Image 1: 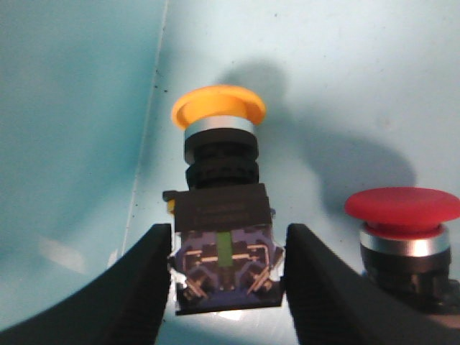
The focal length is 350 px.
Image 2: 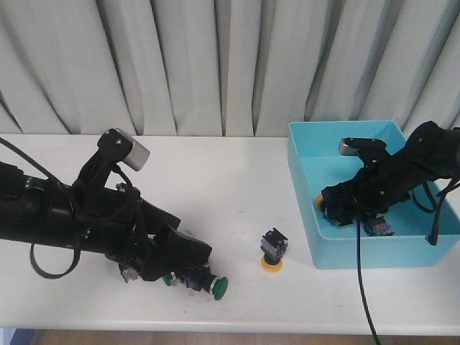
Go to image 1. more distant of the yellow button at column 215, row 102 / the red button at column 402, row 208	the yellow button
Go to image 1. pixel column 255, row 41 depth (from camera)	16.8 cm
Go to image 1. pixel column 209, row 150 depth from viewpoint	13.8 cm
